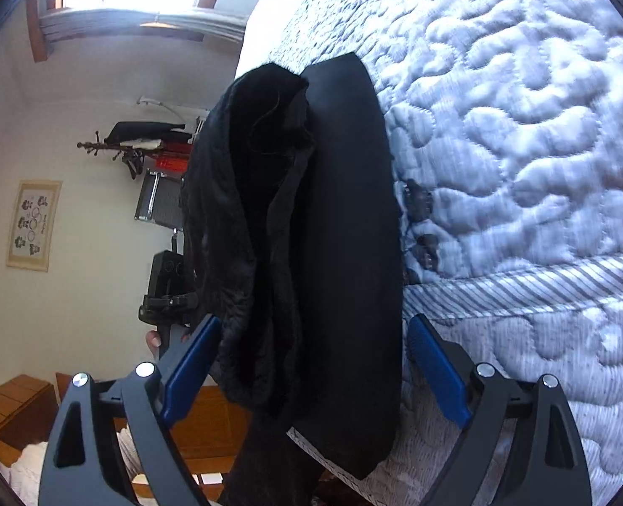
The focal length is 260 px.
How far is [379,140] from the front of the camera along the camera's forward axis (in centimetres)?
10.7

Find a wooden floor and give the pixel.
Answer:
(214,415)

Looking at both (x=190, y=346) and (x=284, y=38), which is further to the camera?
(x=284, y=38)

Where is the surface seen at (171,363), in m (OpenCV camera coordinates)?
(-0.050, 0.039, 0.076)

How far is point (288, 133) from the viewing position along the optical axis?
0.349ft

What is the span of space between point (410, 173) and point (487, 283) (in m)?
0.07

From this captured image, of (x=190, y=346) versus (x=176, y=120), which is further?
(x=176, y=120)

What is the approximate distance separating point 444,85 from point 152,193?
194.5 cm

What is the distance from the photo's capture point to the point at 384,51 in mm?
133

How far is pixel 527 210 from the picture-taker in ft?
0.23

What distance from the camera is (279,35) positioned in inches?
19.42

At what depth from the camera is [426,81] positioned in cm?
10.4

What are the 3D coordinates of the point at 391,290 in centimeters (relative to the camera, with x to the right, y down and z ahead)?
(3.3, 1.6, 10.5)

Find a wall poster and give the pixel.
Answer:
(35,224)

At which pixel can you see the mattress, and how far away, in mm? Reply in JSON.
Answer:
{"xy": [525, 142], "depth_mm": 66}

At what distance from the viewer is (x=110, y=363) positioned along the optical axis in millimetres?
1786

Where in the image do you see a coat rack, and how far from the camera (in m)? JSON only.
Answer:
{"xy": [125, 151], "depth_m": 1.741}

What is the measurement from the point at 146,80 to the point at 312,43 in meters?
2.71

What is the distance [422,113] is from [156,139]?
7.788ft

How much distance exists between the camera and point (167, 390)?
6.3 centimetres

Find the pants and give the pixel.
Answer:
(336,247)

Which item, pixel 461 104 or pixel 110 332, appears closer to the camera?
pixel 461 104
